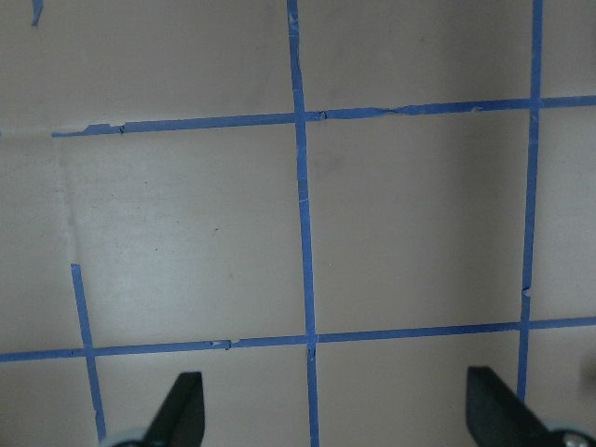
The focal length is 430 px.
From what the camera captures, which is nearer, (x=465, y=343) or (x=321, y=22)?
(x=321, y=22)

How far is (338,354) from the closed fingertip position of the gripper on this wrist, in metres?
0.34

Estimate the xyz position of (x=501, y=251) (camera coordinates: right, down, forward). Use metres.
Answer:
(0.217, 0.030, 0.466)

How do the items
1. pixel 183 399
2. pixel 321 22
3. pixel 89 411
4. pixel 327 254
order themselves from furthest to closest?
pixel 89 411 → pixel 327 254 → pixel 321 22 → pixel 183 399

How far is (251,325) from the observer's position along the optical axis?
47.8 centimetres

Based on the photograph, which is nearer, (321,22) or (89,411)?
(321,22)

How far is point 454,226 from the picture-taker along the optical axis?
46.0 centimetres

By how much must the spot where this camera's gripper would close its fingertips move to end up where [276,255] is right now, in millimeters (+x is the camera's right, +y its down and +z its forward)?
(-37, -23, 303)

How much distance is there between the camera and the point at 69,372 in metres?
0.48

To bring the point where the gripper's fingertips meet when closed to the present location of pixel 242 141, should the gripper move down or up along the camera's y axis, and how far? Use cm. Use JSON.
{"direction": "up", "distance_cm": 14.1}

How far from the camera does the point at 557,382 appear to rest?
1.633 feet

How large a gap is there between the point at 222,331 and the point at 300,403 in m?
0.12

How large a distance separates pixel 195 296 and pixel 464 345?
0.999 ft

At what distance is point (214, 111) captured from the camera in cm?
43.3

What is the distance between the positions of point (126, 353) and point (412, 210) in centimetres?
35.0

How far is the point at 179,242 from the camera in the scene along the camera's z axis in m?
0.46

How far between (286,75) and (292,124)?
47 millimetres

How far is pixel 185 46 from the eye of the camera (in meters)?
0.42

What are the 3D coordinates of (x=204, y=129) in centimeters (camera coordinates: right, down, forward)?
(-9.6, -9.4, 43.7)

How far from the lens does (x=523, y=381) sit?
497 millimetres

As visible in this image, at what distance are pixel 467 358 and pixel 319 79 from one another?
346mm

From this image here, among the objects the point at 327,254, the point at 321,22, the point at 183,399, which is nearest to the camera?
the point at 183,399

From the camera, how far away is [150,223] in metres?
0.45

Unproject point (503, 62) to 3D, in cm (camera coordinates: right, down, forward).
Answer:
(20.2, -16.0, 42.9)

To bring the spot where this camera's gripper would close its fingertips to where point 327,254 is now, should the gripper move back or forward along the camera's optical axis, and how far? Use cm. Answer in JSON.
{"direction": "forward", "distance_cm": 30.4}

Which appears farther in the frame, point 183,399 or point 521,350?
point 521,350

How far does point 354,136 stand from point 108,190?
0.849 feet
